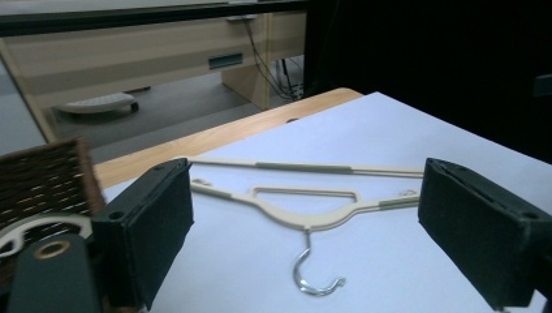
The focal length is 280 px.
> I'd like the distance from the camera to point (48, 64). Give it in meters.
1.12 meters
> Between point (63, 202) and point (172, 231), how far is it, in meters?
0.30 meters
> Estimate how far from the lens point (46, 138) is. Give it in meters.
1.21 meters
